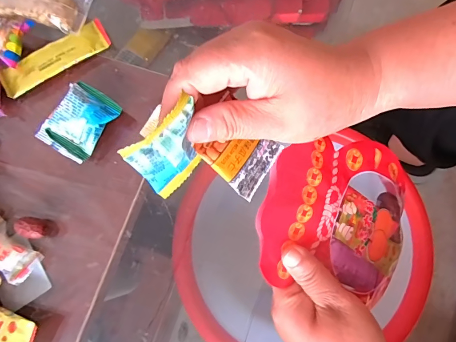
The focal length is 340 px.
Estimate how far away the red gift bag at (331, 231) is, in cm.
29.5
